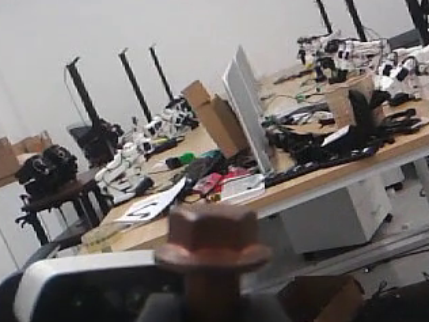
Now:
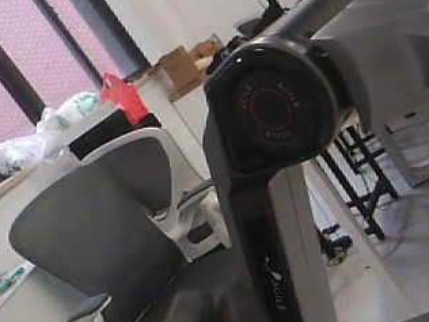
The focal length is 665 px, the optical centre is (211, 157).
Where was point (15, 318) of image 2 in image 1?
out of view
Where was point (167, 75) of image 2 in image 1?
out of view
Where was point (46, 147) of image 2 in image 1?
out of view
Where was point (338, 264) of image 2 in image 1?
out of view
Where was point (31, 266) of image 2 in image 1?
out of view
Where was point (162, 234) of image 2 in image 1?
out of view
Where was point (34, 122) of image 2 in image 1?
out of view
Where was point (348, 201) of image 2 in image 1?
out of view
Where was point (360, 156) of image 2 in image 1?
hidden
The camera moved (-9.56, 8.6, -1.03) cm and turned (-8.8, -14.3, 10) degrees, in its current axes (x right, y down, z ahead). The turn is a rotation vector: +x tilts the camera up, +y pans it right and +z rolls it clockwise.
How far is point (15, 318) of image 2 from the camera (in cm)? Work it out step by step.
Match in image 1: out of view, so can't triangulate
Depth ≈ 216.6 cm
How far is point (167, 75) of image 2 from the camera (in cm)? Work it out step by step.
Match in image 1: out of view, so can't triangulate
Depth ≈ 480.1 cm
